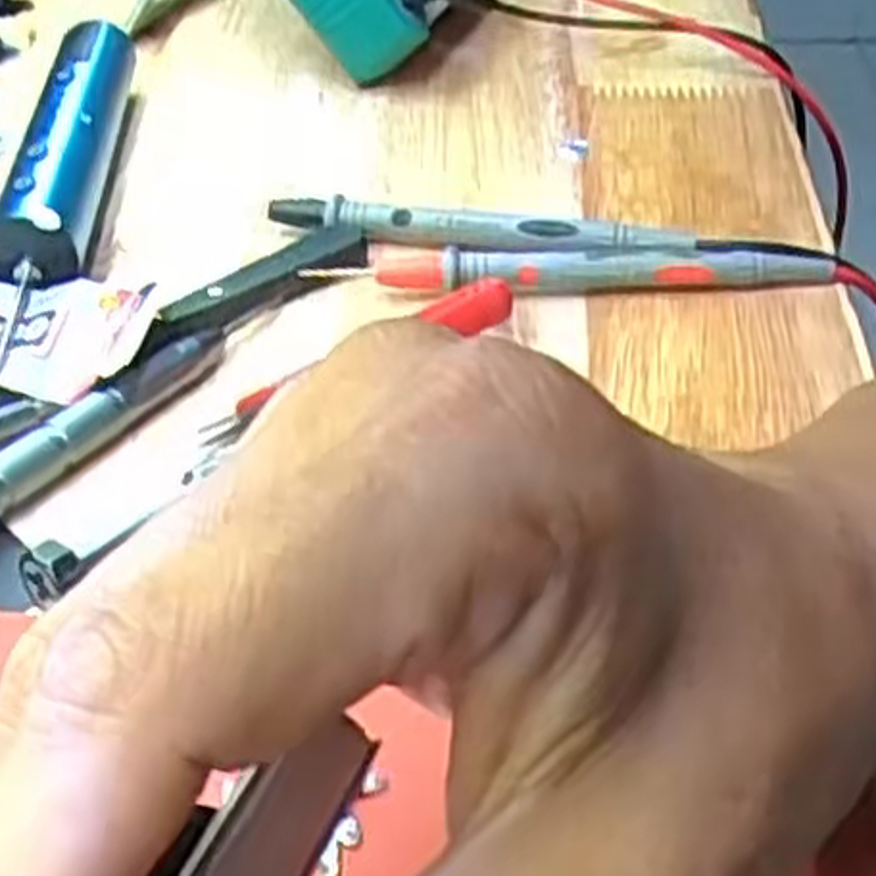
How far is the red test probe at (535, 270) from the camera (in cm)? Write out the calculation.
Opposite edges: (299, 273), (835, 270)
Physical span ≈ 15.4 cm
Span in the image = √((835 - 299)² + (273 - 270)²) = 536 px
Focal length ≈ 1350 px
Depth = focal length × physical span / span in the image = 1350 × 15.4 / 536 = 38.8 cm
